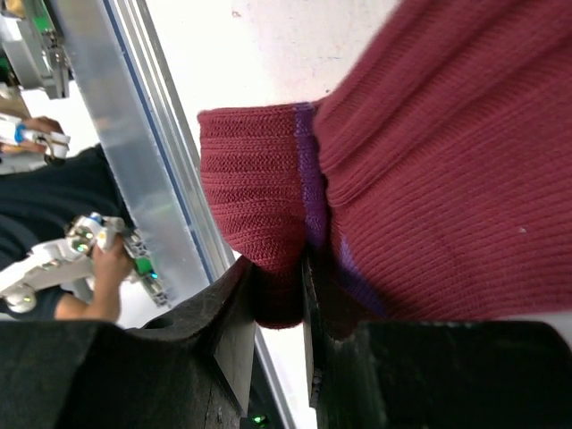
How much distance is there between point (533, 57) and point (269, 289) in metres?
0.104

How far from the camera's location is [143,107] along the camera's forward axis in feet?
1.011

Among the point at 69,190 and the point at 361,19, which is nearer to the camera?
the point at 361,19

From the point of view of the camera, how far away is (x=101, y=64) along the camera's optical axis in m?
0.402

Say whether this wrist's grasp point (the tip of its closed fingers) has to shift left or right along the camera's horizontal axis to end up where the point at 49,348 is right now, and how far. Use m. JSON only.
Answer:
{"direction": "left", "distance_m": 0.017}

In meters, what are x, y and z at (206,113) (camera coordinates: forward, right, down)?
(0.122, -0.030, -0.035)

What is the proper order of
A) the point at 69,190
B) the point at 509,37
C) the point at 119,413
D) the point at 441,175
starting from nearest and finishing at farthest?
1. the point at 119,413
2. the point at 509,37
3. the point at 441,175
4. the point at 69,190

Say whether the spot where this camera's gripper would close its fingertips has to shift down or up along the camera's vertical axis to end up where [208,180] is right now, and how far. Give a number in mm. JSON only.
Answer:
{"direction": "up", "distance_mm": 30}

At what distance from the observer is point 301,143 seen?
0.380ft

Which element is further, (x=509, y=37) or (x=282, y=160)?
(x=282, y=160)

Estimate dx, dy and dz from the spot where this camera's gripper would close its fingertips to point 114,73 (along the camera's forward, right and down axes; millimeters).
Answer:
(212, -180, -163)

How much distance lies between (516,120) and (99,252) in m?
0.886

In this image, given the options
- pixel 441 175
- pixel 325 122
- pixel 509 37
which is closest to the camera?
pixel 509 37

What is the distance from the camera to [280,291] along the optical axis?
0.439ft

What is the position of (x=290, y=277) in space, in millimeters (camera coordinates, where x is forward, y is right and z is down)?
(133, -1, 24)

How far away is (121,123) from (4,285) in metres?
0.600

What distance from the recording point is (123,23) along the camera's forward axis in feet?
0.891

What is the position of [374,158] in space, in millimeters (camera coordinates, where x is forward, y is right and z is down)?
(98, 23, -15)

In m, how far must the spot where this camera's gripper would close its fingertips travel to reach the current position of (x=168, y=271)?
0.488

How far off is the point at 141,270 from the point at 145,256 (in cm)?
5.3

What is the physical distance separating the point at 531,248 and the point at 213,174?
0.096 metres

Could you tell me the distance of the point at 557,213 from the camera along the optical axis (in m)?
0.070

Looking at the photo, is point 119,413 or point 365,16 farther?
point 365,16

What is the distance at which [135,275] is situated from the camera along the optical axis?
855mm

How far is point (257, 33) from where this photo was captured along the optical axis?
0.141 meters

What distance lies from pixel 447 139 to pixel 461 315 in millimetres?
48

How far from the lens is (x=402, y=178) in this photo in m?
0.094
